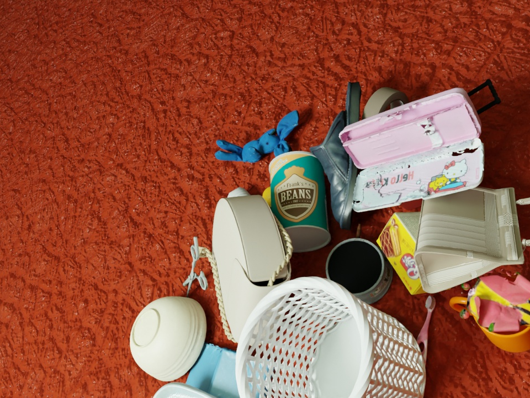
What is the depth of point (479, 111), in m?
0.710
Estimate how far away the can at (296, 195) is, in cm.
87.0
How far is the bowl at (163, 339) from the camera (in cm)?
89.1
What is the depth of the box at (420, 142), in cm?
69.7
